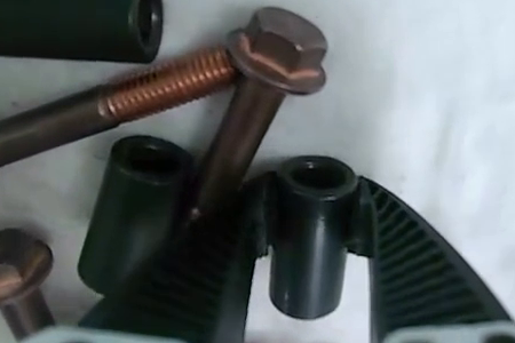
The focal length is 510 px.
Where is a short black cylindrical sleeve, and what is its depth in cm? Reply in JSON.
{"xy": [310, 248], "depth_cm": 11.7}
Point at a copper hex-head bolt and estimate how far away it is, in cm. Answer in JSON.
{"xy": [260, 80], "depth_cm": 10.3}
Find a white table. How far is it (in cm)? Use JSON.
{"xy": [499, 7], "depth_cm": 10.4}
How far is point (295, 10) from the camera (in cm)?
10.5
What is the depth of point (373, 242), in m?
0.102
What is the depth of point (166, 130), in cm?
11.8
